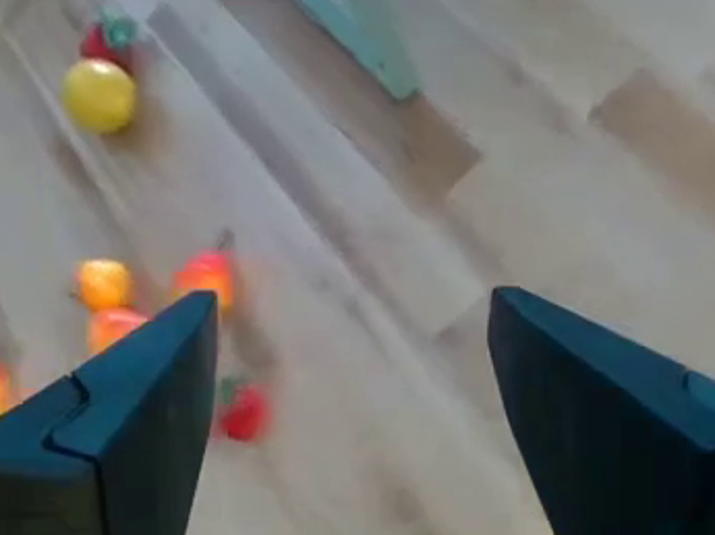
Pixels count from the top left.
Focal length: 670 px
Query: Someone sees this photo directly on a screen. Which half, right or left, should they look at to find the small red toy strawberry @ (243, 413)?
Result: Left
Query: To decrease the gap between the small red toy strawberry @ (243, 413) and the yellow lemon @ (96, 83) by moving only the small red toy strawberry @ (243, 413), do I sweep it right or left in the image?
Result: Left
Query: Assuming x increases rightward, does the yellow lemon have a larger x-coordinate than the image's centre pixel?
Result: No
